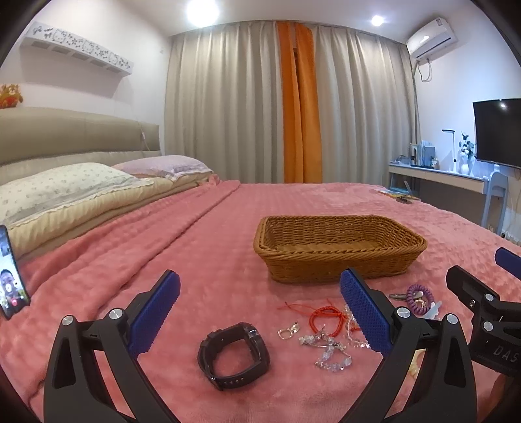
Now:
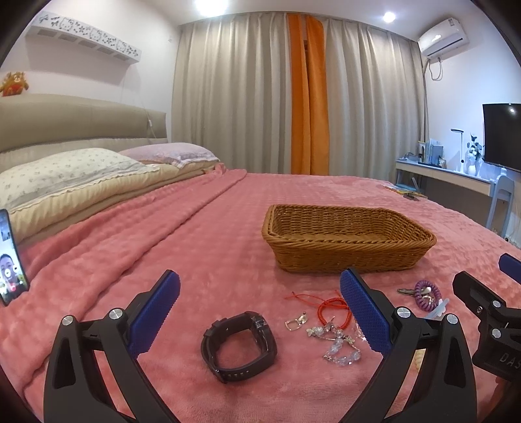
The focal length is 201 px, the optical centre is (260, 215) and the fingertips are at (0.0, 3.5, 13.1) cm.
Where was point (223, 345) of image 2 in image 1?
[219, 355]
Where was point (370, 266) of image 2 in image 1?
[361, 273]
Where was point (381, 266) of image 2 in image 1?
[373, 273]
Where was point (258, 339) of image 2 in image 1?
[251, 348]
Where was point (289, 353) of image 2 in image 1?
[282, 361]
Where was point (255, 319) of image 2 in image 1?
[248, 330]
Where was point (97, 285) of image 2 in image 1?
[96, 299]
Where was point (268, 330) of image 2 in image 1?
[260, 340]
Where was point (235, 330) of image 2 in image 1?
[230, 340]
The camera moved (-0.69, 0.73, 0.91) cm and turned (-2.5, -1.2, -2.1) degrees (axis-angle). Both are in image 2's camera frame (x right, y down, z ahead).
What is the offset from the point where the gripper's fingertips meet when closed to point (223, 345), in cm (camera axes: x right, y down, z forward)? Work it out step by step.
Match in image 1: (219, 355)
Lens distortion: too large to triangulate
Estimated depth ≈ 15.9 cm
Right of the camera ≈ -3.5 cm
Down from the camera ≈ 12.3 cm
Offset = (right, down, depth) − fingertips = (-3.5, 12.3, 15.9) − (0.0, 3.5, 13.1) = (-3.5, 8.8, 2.8) cm
Between the fingers? no
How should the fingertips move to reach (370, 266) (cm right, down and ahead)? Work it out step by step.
Match in image 1: (361, 273)
Lens distortion: too large to triangulate
Estimated depth ≈ 26.0 cm
Right of the camera ≈ 16.3 cm
Down from the camera ≈ 7.6 cm
Offset = (right, down, depth) − fingertips = (16.3, 7.6, 26.0) − (0.0, 3.5, 13.1) = (16.3, 4.1, 12.9) cm
Between the fingers? no
